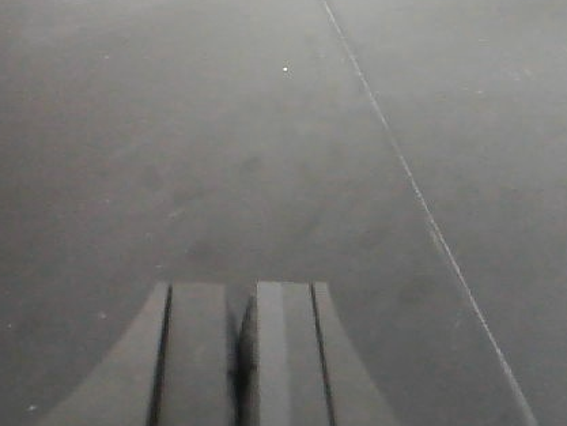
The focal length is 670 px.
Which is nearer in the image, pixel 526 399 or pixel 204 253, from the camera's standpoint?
pixel 526 399

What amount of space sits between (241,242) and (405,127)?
0.458 ft

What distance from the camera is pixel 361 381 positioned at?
3.59 inches

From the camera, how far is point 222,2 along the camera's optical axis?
0.575 m

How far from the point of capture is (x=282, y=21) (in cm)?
53.9

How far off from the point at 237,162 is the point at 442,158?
11.7cm

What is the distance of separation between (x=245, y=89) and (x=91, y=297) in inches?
7.96

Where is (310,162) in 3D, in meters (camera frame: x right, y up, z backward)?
(0.016, 0.029, -0.387)

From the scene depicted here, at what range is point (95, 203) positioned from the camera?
0.363 m

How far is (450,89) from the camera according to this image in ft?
1.459

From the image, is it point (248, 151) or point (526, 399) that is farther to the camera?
point (248, 151)

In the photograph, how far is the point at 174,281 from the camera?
0.315 m

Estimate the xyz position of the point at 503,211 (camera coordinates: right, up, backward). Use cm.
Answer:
(11.1, 0.1, -34.9)

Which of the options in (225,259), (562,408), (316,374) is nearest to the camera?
(316,374)

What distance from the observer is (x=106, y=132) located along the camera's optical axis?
16.44 inches

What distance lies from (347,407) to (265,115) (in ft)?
1.164

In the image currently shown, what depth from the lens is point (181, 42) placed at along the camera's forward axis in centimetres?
51.6

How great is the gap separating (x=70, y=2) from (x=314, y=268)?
399 mm

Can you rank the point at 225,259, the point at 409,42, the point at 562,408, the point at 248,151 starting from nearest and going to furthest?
the point at 562,408
the point at 225,259
the point at 248,151
the point at 409,42

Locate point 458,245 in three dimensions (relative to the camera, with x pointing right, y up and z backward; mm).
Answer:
(84, -15, -330)

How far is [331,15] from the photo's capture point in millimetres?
547

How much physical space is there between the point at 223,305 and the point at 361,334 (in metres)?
0.193

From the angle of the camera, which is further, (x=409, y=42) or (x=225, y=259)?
(x=409, y=42)
